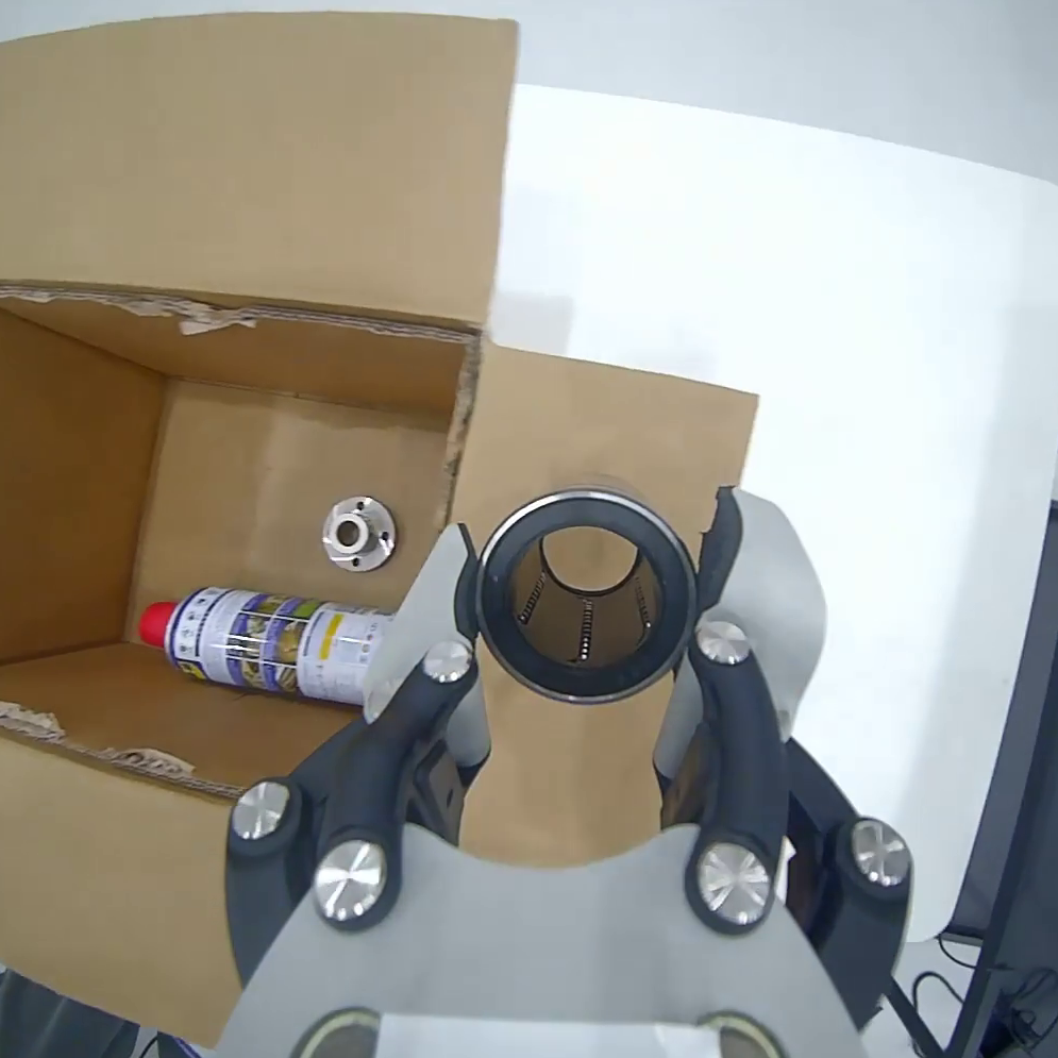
Question: How wide is the round silver flange near <357, 529>, so I know how far to open the claw?
[a] 10.5 cm [b] 5.1 cm [c] 2.5 cm [d] 1.2 cm
Answer: b

Question: Say which is nearer to the lens: the round silver flange near <357, 529> or the spray can near <239, 638>.
[a] the spray can [b] the round silver flange
Answer: a

